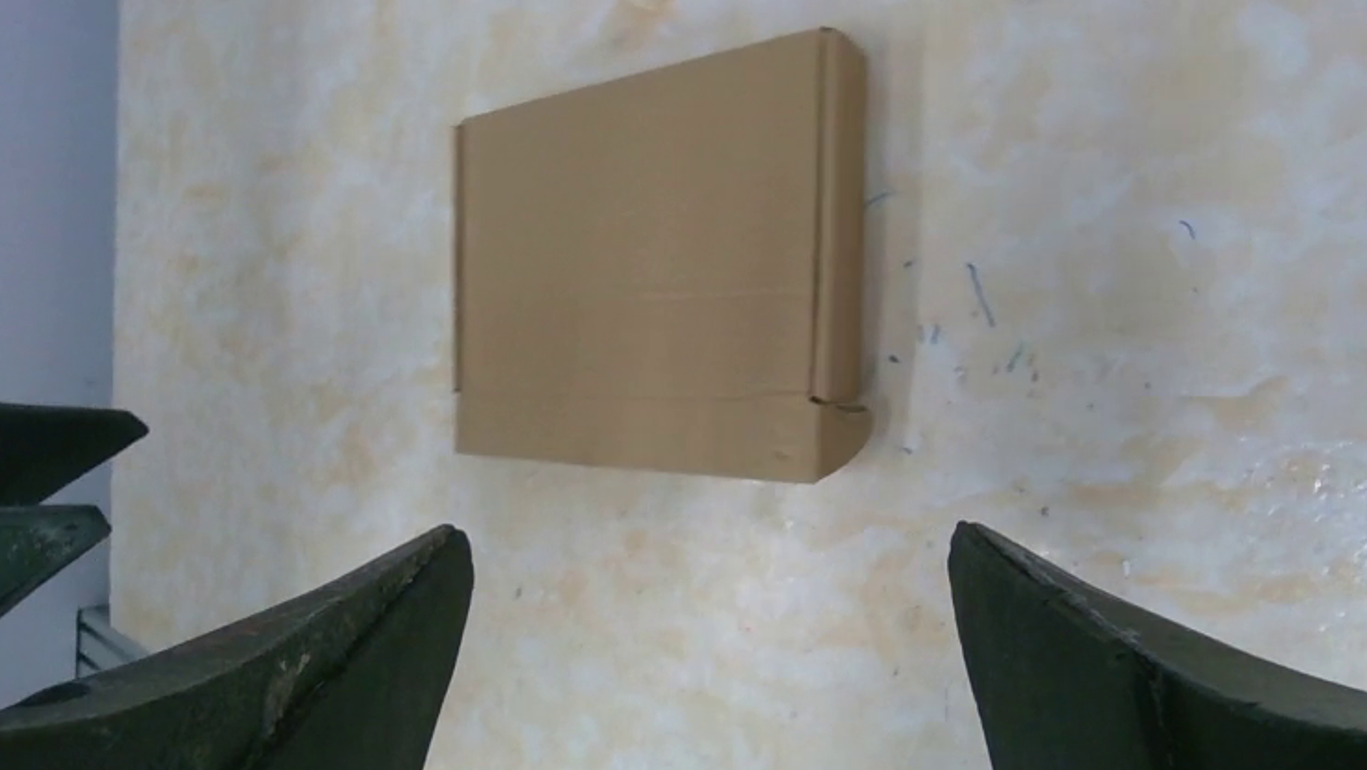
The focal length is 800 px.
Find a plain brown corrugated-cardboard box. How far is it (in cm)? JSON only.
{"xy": [657, 304], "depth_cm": 31.7}
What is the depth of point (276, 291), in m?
0.53
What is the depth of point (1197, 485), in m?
0.25
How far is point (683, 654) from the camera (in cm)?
35.9
